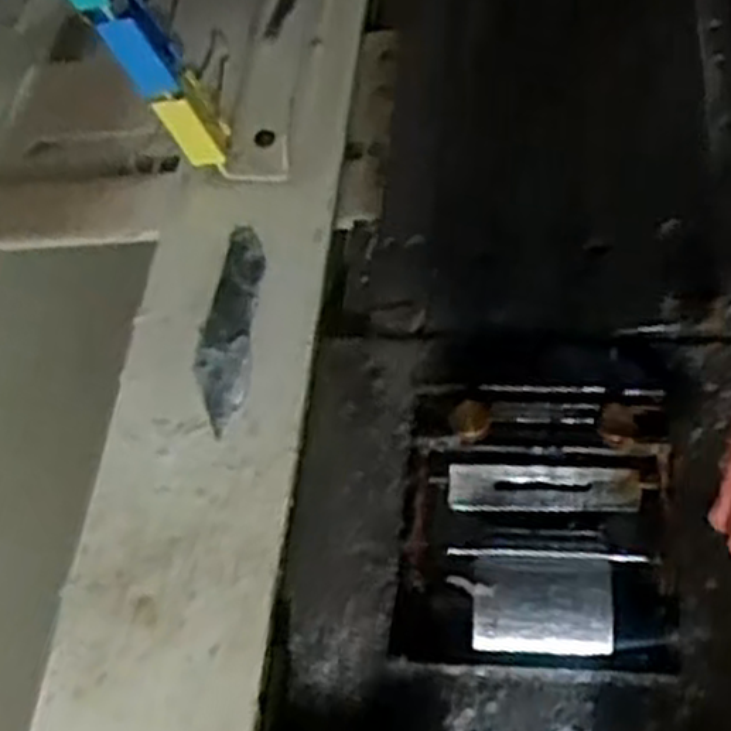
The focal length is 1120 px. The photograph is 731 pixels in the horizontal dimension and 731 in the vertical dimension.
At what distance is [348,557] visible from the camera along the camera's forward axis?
0.52m

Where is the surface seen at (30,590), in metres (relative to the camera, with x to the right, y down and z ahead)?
(-0.251, 0.168, 0.879)

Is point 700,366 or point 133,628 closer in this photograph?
point 133,628

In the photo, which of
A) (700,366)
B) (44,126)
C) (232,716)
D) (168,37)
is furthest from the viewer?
(44,126)

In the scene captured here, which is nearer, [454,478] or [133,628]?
[133,628]

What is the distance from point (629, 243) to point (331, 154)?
176mm

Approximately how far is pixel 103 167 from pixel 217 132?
24.3 centimetres

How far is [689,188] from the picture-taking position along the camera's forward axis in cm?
60.0

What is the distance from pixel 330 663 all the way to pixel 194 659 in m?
0.11

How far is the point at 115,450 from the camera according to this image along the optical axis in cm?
44.1

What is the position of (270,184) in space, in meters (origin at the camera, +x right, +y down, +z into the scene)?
(-0.043, -0.082, 0.505)

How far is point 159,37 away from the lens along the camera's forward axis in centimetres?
45.8

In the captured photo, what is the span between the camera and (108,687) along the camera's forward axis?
1.307 ft

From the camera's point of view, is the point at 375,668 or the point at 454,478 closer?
the point at 375,668

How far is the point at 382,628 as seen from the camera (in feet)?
1.64

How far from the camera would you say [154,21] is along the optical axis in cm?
45.9

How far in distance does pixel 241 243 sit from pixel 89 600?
0.16 m

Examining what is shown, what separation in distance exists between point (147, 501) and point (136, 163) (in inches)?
13.62

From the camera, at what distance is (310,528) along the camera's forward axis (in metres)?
0.53

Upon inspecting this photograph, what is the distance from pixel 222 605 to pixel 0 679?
1.733 feet

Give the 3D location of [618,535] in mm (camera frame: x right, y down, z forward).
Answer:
(116, 77, 515)

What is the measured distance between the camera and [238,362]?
457 millimetres

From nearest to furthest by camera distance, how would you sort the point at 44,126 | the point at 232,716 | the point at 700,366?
1. the point at 232,716
2. the point at 700,366
3. the point at 44,126
